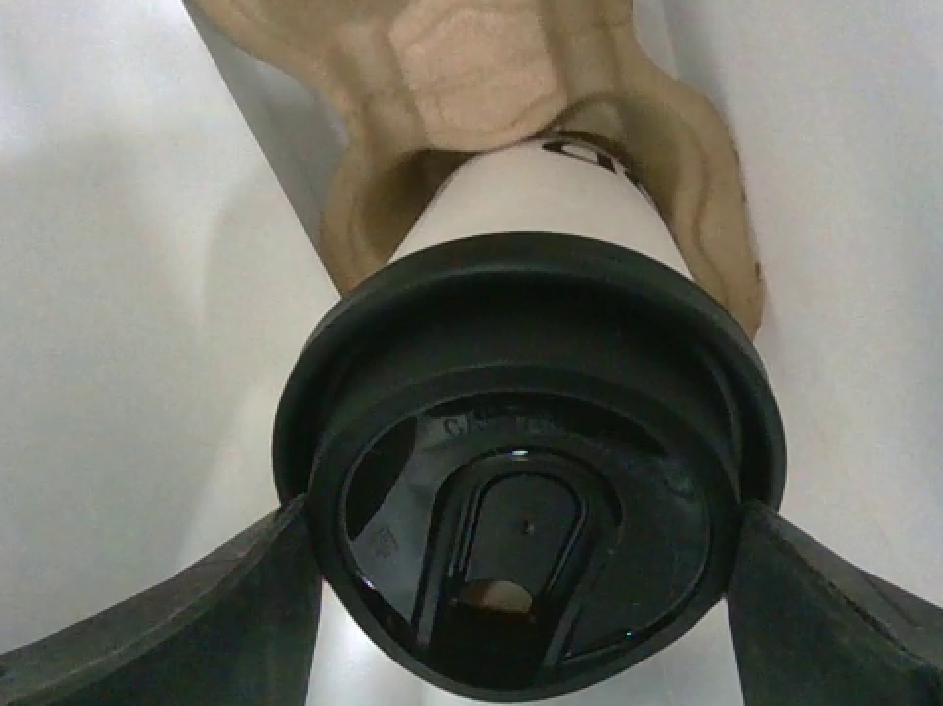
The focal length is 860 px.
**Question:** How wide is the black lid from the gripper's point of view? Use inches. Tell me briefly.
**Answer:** roughly 3.0 in

